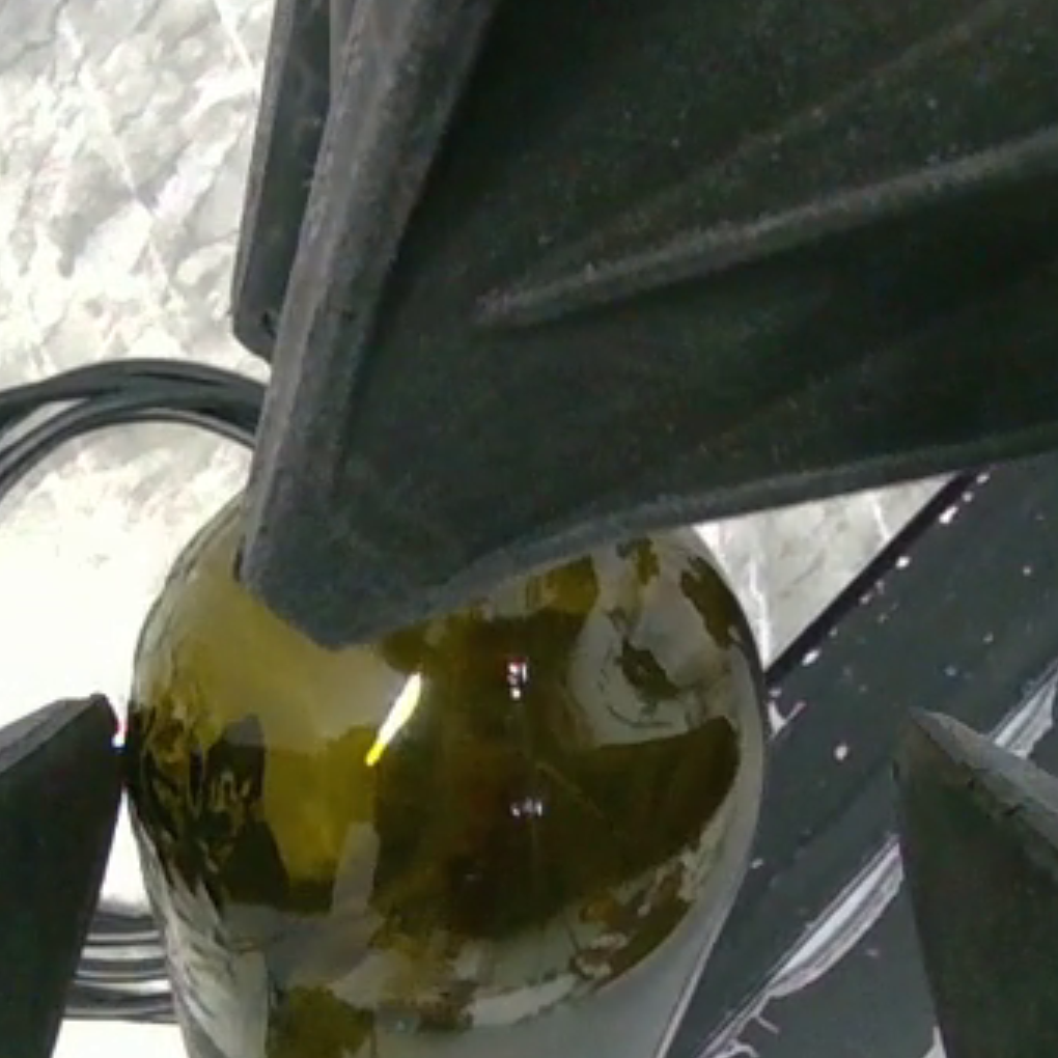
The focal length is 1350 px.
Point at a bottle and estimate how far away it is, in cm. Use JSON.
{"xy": [440, 804], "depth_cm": 12.9}
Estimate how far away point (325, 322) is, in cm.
8.4
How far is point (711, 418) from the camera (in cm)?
9.6
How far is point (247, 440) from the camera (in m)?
0.347
